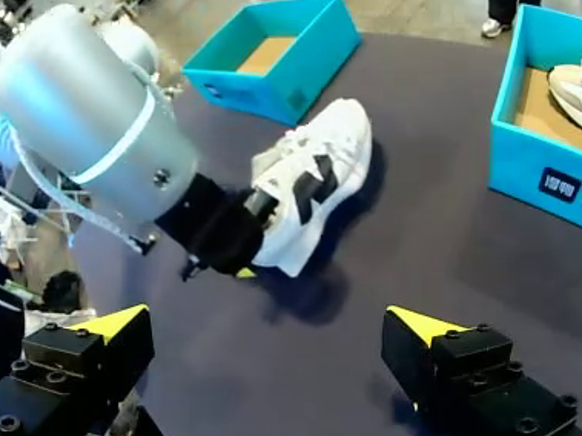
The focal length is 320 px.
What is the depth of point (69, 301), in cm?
212.6
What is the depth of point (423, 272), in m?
0.396
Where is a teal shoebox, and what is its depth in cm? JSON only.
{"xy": [297, 48], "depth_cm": 59.8}
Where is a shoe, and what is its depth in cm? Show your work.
Position in the image: (317, 166)
Edge pixels: (265, 153), (336, 204)
Size in pixels = √((336 - 265)² + (204 - 153)²) = 87 px
Physical size ≈ 12.1 cm
Depth = focal length × physical size / size in pixels = 320 × 12.1 / 87 = 44.5 cm
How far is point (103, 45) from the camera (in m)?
0.202
